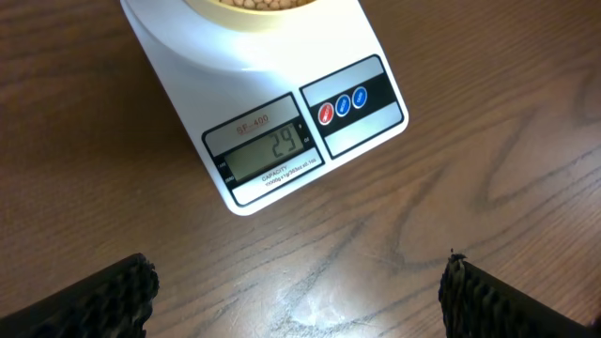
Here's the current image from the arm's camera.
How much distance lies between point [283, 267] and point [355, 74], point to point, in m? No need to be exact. Best guess: 0.15 metres.
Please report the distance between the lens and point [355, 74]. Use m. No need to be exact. Roughly 0.22 metres from the viewpoint.
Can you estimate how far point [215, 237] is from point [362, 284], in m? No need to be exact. That's roughly 0.12 metres.
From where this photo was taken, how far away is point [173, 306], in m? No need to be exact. Looks like 0.20 metres.
